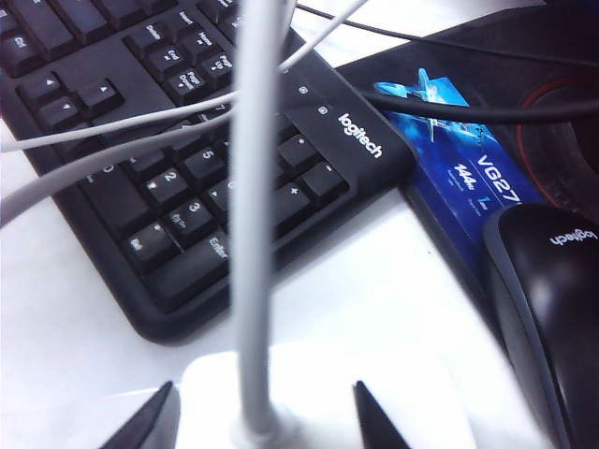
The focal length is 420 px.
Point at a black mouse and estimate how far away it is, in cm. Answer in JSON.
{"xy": [541, 247], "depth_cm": 17.4}
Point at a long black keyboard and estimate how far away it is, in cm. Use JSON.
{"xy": [88, 63], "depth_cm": 21.4}
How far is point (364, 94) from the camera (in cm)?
23.2
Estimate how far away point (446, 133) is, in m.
0.233
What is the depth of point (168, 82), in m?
0.210
